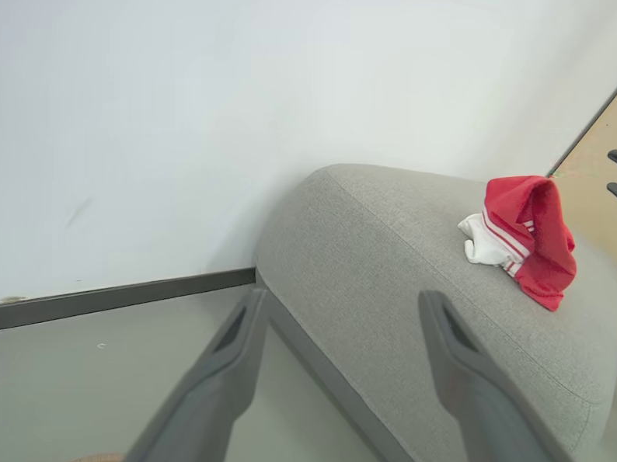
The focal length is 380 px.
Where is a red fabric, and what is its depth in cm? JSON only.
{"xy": [521, 197], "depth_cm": 45.6}
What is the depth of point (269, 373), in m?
0.64
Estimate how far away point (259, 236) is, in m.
0.71
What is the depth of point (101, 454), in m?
0.43
